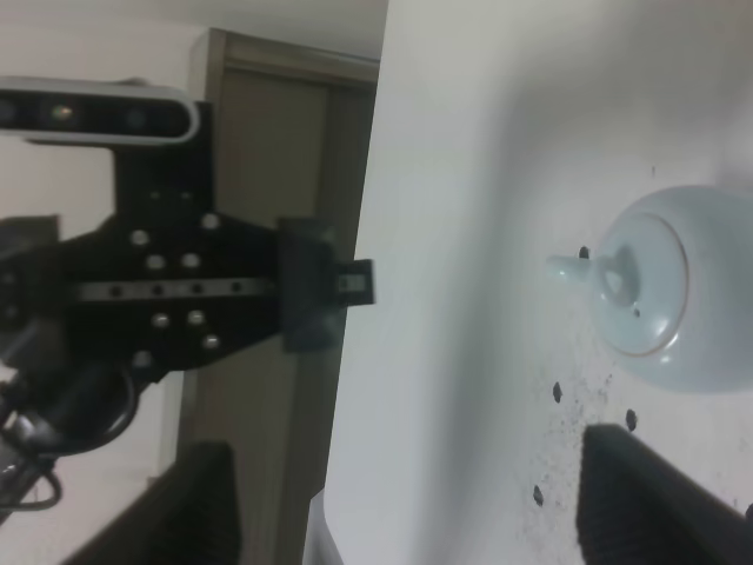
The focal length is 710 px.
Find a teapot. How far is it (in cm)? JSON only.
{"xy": [667, 277], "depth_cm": 23.7}
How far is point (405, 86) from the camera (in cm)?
75.2
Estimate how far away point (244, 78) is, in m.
1.442
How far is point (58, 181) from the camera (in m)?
1.284
